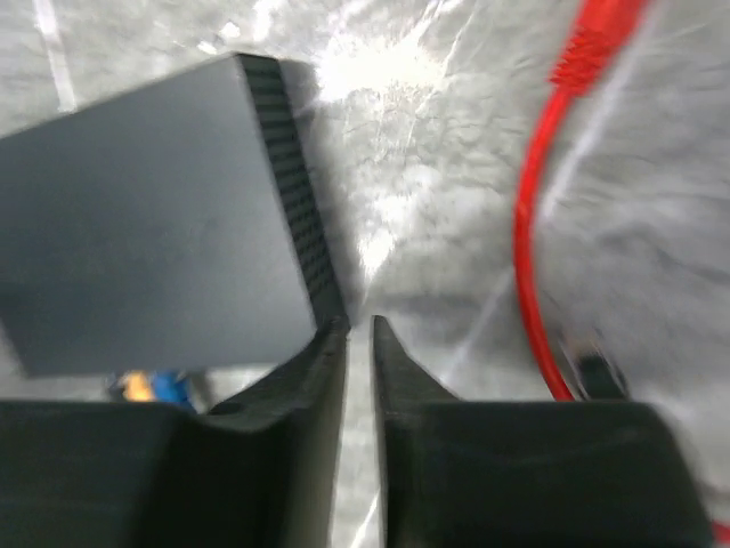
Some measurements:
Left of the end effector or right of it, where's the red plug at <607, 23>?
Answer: right
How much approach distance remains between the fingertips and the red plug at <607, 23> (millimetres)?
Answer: 36 millimetres
